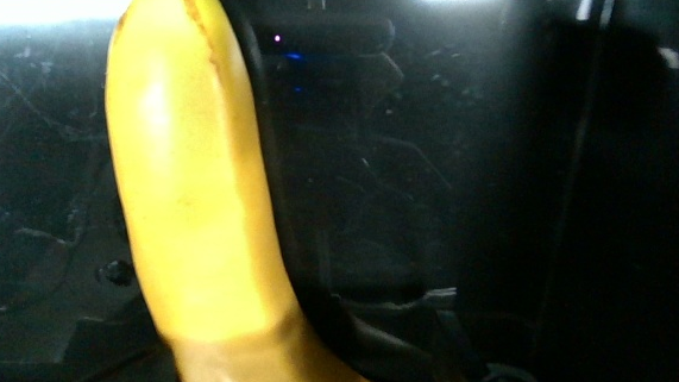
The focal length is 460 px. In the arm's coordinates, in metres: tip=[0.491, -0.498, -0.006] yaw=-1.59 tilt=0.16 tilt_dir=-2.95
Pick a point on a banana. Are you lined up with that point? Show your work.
Banana: pixel (202, 230)
Where the gripper would land: (301, 337)
Offset right in the image ≈ -0.021 m
Offset up in the image ≈ 0.058 m
Image right, in the arm's axes = (cos(yaw), sin(yaw)) = (cos(-1.59), sin(-1.59)) = (-0.019, -1.000)
Image up, in the arm's axes = (-sin(yaw), cos(yaw)) = (1.000, -0.019)
Move = offset right × image right + offset up × image up = -0.021 × (-0.019, -1.000) + 0.058 × (1.000, -0.019) = (0.058, 0.020) m
Target = tip + move = (0.491, -0.498) + (0.058, 0.020) = (0.549, -0.478) m
Length of the move = √(0.058² + 0.020²) = 0.061 m
Lined up (within 0.02 m)? 0.061 ≥ 0.02, so no
